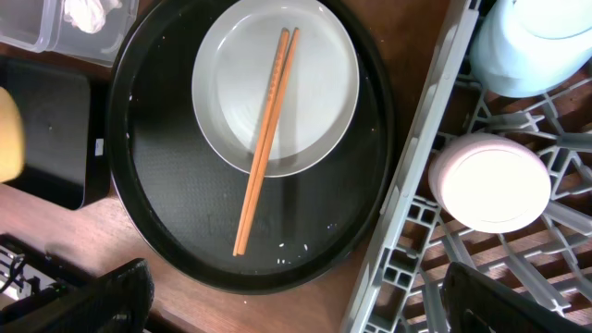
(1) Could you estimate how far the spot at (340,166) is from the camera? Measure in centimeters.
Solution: 31.2 centimeters or so.
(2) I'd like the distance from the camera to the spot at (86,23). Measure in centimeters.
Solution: Estimated at 32.9 centimeters.
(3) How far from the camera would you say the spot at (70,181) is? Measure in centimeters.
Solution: 45.2 centimeters, roughly.
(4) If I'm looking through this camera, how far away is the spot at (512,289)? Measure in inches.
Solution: I'd say 10.6 inches.
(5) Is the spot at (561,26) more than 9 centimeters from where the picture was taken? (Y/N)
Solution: Y
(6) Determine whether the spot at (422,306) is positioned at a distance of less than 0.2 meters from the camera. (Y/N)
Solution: N
